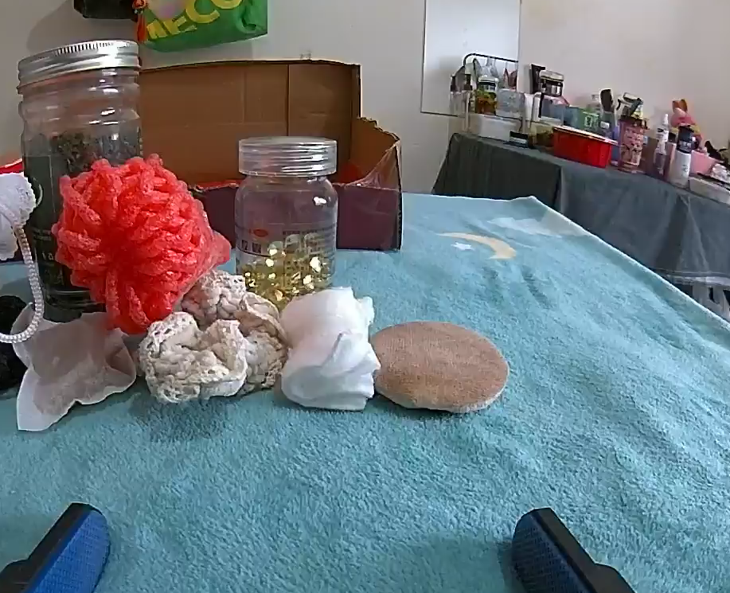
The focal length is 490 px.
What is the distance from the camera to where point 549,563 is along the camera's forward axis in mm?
84

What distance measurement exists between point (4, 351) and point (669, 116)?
1.825 meters

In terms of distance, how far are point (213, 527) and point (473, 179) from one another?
119.7 centimetres

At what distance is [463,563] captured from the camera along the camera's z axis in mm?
99

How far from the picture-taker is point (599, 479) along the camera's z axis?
0.128 m

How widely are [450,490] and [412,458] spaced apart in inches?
0.63

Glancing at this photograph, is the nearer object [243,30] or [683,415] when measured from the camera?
[683,415]

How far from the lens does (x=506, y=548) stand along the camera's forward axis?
0.104m

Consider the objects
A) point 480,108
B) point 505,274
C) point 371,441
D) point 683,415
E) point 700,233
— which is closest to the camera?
point 371,441

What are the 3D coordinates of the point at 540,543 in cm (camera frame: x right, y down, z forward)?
(3.8, 5.0, 8.9)

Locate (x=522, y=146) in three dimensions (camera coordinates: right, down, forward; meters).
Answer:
(0.420, -0.405, 1.222)

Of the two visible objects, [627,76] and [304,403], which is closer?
[304,403]

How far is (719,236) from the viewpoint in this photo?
2.828 ft

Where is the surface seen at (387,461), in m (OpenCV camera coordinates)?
(0.007, 0.045, 0.131)

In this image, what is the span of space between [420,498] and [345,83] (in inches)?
19.02

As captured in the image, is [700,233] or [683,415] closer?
[683,415]

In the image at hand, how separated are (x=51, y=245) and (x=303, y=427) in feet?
0.464

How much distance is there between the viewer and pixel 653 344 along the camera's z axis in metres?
0.222

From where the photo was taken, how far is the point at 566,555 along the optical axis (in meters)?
0.080

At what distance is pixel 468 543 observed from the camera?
104 mm

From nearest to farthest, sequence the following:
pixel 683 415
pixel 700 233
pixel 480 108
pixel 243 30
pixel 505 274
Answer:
pixel 683 415 → pixel 505 274 → pixel 700 233 → pixel 243 30 → pixel 480 108

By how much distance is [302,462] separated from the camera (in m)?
0.128

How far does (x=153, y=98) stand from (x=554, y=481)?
0.534 meters
